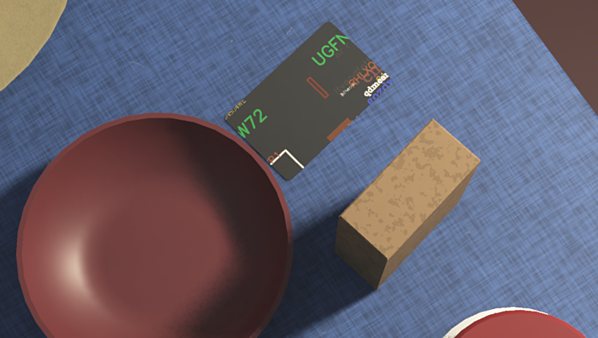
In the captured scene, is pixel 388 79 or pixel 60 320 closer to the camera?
pixel 60 320

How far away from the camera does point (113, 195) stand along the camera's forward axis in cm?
69.6

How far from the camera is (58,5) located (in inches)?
27.92

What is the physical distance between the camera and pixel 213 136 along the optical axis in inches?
26.80

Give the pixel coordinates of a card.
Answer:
(308, 100)

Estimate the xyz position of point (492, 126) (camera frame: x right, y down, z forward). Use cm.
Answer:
(11.2, -2.5, 71.1)

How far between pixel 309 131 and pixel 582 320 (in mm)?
186

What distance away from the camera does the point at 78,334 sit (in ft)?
2.172

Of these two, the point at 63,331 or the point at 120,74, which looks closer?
the point at 63,331

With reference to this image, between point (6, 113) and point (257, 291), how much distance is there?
0.183 metres

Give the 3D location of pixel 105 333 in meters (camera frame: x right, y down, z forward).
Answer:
(-0.105, 0.090, 0.670)

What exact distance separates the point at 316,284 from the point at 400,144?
9.5cm

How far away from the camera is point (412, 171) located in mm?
607

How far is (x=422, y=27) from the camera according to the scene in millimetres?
726

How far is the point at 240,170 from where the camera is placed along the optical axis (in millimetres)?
684

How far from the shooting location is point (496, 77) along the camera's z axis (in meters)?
0.718

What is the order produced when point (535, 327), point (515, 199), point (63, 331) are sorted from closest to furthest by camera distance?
point (535, 327)
point (63, 331)
point (515, 199)
